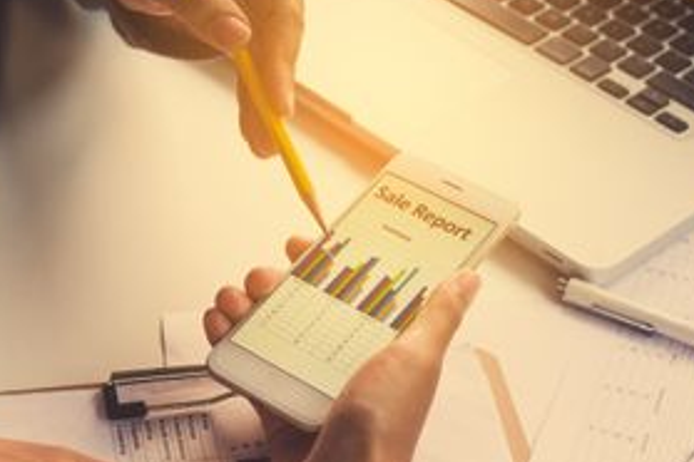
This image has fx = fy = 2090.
Q1. Could you tell me how long the smartphone seen at (359, 289) is in the real world?
Options: 0.079 metres | 0.127 metres
A1. 0.127 metres

Q2. Find the distance between the smartphone seen at (359, 289) and the yellow pencil seen at (242, 55).
Options: 0.079 metres | 0.050 metres | 0.124 metres
A2. 0.124 metres

Q3. Please report the distance between the lens and the yellow pencil seen at (242, 55).
Options: 0.907 metres | 0.604 metres | 0.402 metres
A3. 0.907 metres

